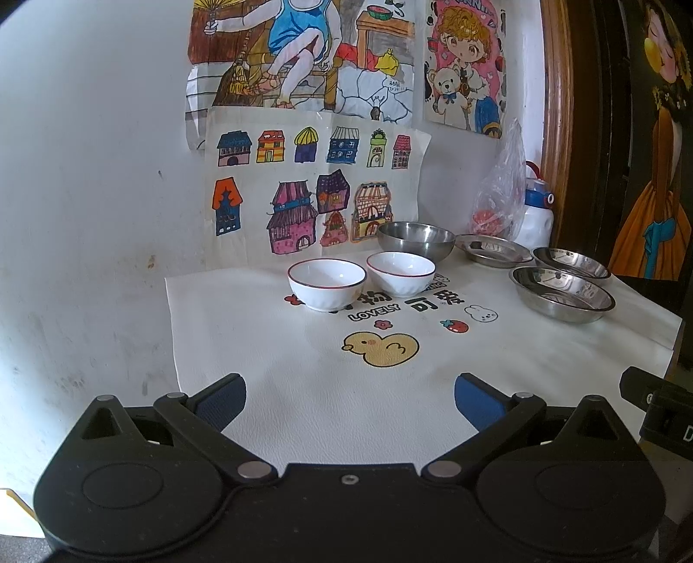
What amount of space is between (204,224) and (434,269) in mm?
318

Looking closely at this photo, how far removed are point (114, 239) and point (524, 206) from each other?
73.5 cm

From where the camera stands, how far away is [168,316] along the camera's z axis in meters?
0.436

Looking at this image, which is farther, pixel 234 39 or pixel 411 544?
pixel 234 39

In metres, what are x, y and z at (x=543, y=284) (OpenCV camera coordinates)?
(0.288, -0.020, 0.418)

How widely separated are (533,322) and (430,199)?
1.117ft

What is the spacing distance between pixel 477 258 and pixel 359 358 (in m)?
0.344

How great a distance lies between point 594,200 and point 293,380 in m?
0.935

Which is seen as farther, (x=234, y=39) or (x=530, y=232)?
(x=530, y=232)

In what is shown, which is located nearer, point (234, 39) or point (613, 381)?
point (613, 381)

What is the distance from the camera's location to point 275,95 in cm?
38.6

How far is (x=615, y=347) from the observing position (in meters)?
0.295

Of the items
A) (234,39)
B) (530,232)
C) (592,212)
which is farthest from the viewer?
(592,212)

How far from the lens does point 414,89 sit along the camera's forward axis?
48.1 centimetres

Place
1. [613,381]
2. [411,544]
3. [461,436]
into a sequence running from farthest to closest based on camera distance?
1. [613,381]
2. [461,436]
3. [411,544]

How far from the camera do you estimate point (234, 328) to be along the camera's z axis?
12.41 inches

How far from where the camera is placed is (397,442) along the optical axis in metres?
0.202

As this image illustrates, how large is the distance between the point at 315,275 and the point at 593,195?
0.842 meters

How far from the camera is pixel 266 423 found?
0.686ft

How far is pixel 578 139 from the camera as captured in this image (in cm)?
56.6

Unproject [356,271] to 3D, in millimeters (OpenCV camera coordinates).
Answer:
(8, -32, 386)

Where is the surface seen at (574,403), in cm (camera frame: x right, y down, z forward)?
(19.9, 9.4, 22.5)

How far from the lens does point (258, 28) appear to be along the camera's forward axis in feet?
1.053
